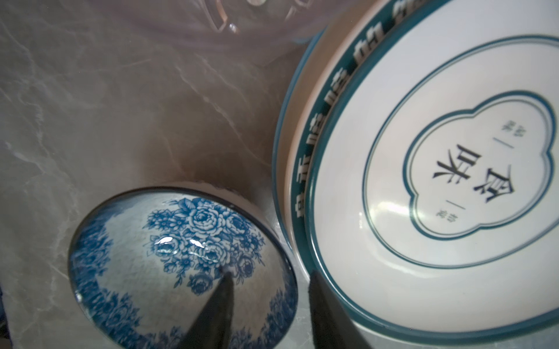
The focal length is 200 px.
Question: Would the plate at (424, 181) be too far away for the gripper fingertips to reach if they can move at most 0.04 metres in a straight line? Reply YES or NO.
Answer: YES

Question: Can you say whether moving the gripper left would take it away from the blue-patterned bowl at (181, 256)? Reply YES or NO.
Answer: NO

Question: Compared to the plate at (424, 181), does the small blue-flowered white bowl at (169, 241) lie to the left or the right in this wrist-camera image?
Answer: Left

